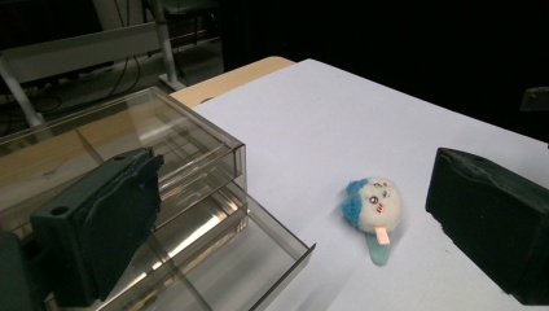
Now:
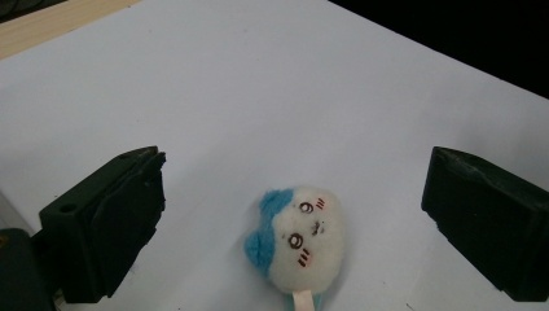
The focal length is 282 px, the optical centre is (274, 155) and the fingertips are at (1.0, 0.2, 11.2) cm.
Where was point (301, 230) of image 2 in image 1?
[376, 194]
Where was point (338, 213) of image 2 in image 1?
[396, 189]
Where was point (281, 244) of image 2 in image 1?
[366, 201]
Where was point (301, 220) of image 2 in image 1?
[375, 190]
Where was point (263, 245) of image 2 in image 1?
[354, 203]
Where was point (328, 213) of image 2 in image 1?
[390, 188]
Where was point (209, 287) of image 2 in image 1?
[320, 230]
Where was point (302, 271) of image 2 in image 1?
[379, 215]
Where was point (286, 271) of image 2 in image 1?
[370, 215]
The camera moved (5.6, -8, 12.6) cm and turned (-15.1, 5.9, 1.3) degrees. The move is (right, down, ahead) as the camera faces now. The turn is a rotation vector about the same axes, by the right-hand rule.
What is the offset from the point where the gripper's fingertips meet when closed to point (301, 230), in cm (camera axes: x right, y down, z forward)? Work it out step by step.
Same point in image 1: (376, 194)
Lens distortion: small
Without the rotation = (376, 194) rotated by (15.1, -5.9, -1.3) degrees = (344, 117)
Parallax in y = 117 − 230 = -113 px
Pixels from centre = 117 − 155 = -38 px
Depth = (focal length × move down − pixels from centre × move ahead) ÷ parallax = (282 × (-8) − (-38) × 12.6) ÷ (-113) = (-2256 − (-478.8)) ÷ (-113) = -1777.2 ÷ (-113) = 15.7 cm
Right of the camera = (x − centre x) × depth ÷ focal length = (301 − 274) × 15.7 ÷ 282 = 1.5 cm
Down from the camera = (y − centre y) × depth ÷ focal length = (230 − 155) × 15.7 ÷ 282 = 4.2 cm
From the fingertips = (right, down, depth) − fingertips = (1.5, 4.2, 15.7) − (1.0, 0.2, 11.2) = (0.5, 4.0, 4.5) cm
Between the fingers? no
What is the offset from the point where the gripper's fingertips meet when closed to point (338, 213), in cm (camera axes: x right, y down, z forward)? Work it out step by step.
Same point in image 1: (396, 189)
Lens distortion: small
Without the rotation = (396, 189) rotated by (15.1, -5.9, -1.3) degrees = (363, 112)
Parallax in y = 112 − 213 = -101 px
Pixels from centre = 112 − 155 = -43 px
Depth = (focal length × move down − pixels from centre × move ahead) ÷ parallax = (282 × (-8) − (-43) × 12.6) ÷ (-101) = (-2256 − (-541.8)) ÷ (-101) = -1714.2 ÷ (-101) = 17.0 cm
Right of the camera = (x − centre x) × depth ÷ focal length = (338 − 274) × 17.0 ÷ 282 = 3.9 cm
Down from the camera = (y − centre y) × depth ÷ focal length = (213 − 155) × 17.0 ÷ 282 = 3.5 cm
From the fingertips = (right, down, depth) − fingertips = (3.9, 3.5, 17.0) − (1.0, 0.2, 11.2) = (2.9, 3.3, 5.8) cm
Between the fingers? no
